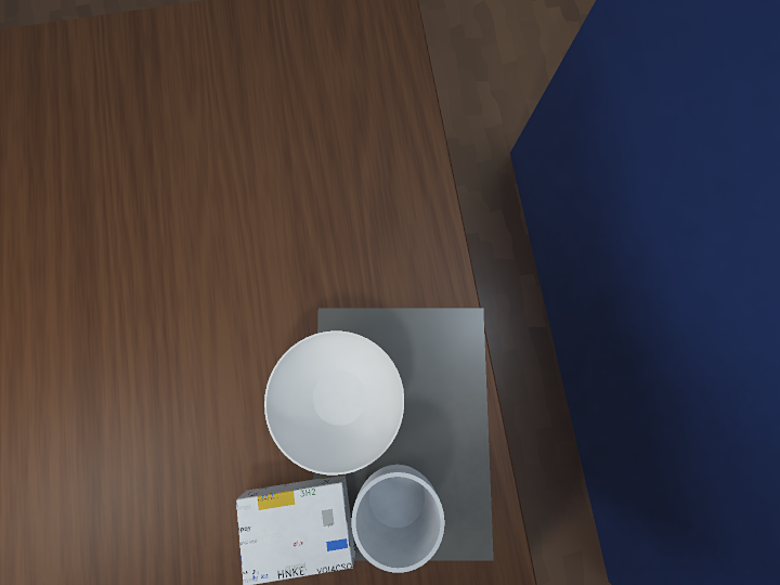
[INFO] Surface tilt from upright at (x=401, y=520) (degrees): 89 deg
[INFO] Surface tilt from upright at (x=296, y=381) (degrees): 50 deg
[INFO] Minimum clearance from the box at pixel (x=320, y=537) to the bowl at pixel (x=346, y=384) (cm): 1.5 cm
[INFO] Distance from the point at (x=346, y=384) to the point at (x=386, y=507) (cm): 14.3 cm
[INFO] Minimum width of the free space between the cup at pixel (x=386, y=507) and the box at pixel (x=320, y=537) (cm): 1.2 cm
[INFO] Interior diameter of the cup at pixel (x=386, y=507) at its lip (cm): 8.1 cm
